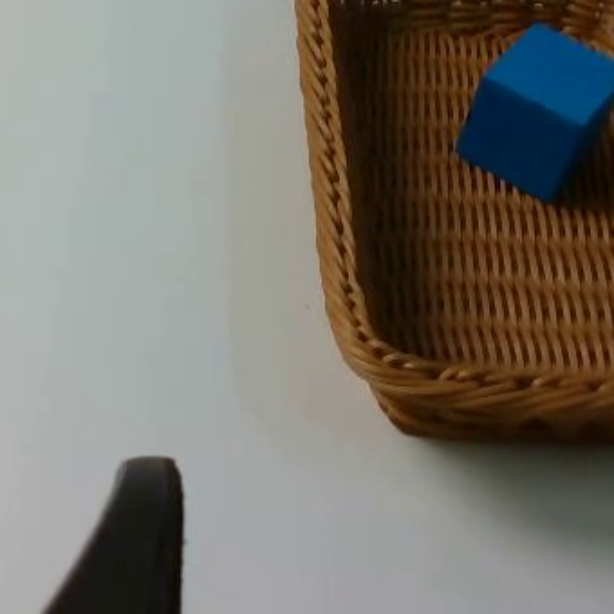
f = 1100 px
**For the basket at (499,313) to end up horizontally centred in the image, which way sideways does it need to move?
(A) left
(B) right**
A

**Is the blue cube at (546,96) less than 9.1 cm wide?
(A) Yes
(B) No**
A

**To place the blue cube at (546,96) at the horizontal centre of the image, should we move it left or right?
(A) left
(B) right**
A

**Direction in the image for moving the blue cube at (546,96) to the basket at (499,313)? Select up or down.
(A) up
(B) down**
B

